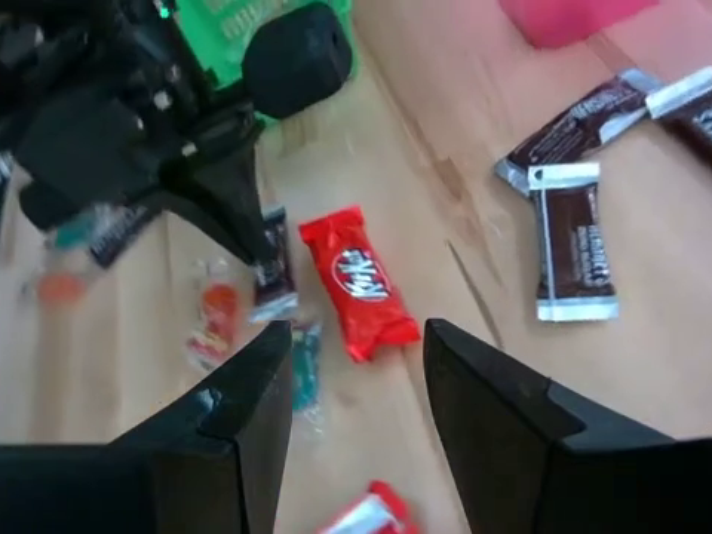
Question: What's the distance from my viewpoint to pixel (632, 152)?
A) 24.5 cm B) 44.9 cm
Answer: A) 24.5 cm

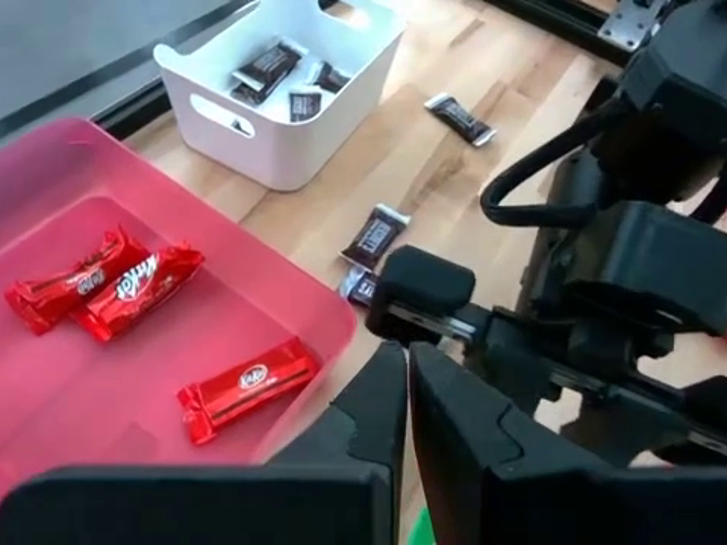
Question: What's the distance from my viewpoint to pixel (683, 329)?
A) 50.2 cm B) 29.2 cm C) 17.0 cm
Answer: C) 17.0 cm

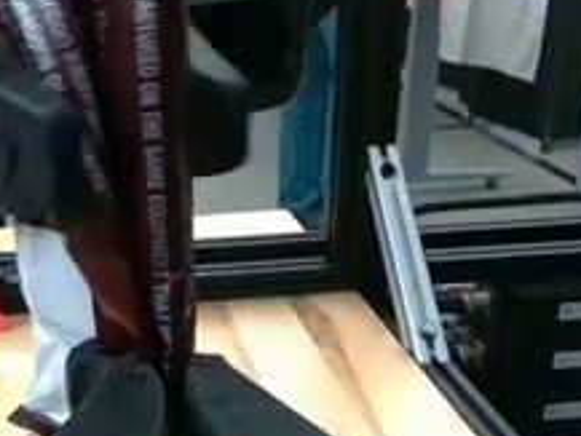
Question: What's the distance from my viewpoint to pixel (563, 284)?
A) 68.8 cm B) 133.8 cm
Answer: A) 68.8 cm

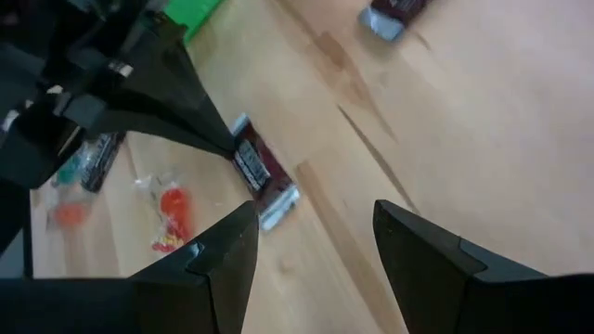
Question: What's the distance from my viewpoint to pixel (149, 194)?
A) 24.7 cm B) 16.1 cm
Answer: A) 24.7 cm

